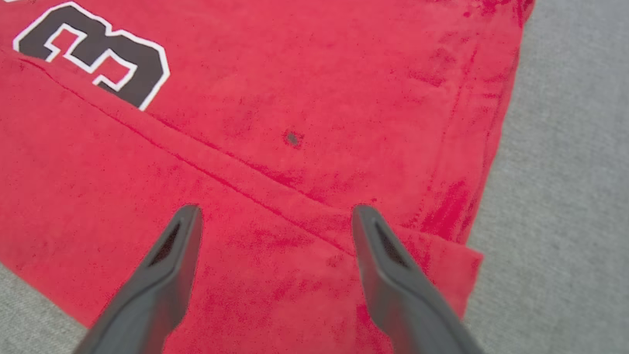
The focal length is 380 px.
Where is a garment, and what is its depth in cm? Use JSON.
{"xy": [53, 170], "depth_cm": 15.8}
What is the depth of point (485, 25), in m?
0.200
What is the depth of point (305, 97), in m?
0.177
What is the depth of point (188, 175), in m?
0.157
